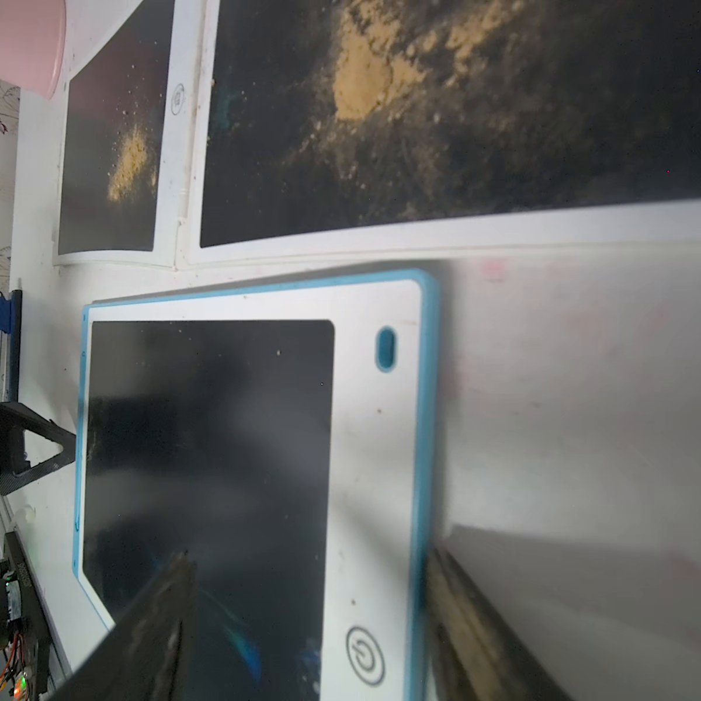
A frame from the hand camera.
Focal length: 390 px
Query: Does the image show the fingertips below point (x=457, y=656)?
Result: no
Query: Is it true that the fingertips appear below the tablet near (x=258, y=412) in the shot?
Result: yes
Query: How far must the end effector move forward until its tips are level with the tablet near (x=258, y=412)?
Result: 4.2 cm
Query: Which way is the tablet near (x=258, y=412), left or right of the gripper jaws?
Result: left
